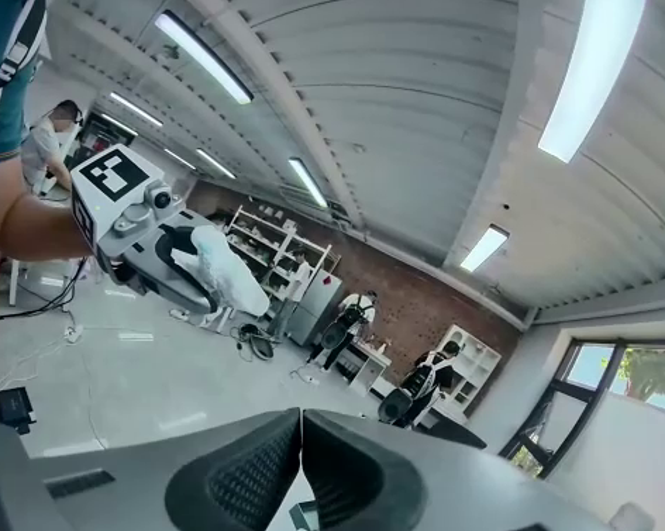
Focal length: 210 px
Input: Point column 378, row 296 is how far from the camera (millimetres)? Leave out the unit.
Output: 4488
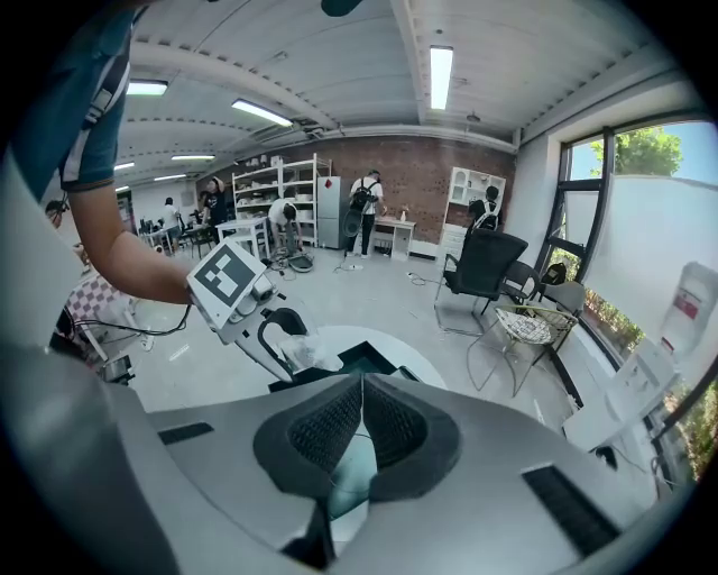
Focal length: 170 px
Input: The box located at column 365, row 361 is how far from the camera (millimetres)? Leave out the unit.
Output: 428
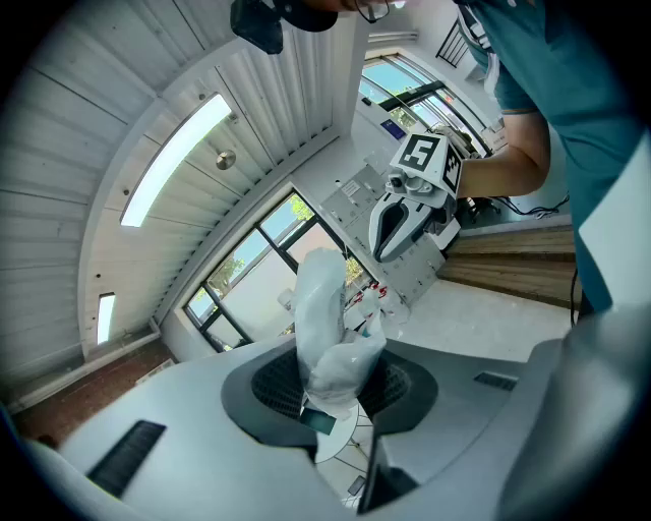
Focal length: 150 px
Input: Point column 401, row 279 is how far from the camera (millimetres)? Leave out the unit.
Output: 2133
